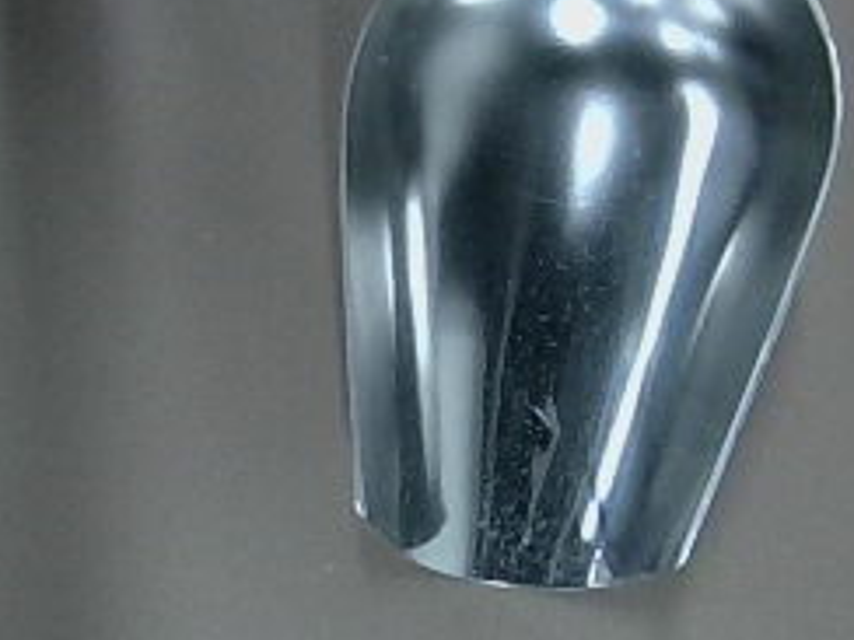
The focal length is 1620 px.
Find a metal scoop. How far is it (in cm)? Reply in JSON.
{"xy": [596, 78], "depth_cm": 32.3}
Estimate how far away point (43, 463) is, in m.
0.357
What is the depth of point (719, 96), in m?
0.321
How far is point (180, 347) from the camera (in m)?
0.357
